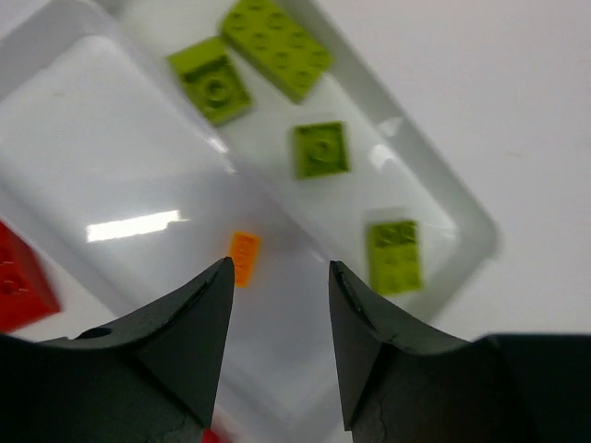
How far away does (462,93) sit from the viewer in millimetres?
263

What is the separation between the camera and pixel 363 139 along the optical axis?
0.242 m

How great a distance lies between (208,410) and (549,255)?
29.2 centimetres

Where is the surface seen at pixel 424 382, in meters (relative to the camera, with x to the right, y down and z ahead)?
(0.017, 0.021, 0.048)

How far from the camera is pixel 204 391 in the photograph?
10.5cm

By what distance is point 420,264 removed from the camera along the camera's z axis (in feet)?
0.775

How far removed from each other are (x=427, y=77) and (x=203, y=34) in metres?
0.155

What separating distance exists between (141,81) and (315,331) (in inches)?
7.39

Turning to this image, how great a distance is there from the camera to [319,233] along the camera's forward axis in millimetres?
237

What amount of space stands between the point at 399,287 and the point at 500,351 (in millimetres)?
209

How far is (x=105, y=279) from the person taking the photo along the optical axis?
0.682ft

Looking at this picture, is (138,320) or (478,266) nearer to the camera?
(138,320)

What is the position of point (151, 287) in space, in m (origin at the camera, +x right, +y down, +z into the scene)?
(-0.085, 0.038, 0.214)

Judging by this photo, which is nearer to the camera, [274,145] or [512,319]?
[274,145]

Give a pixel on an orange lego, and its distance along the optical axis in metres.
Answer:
(244,257), 0.218 metres

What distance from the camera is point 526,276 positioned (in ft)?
0.925

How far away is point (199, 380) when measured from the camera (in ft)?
0.327

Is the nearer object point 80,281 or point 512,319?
point 80,281
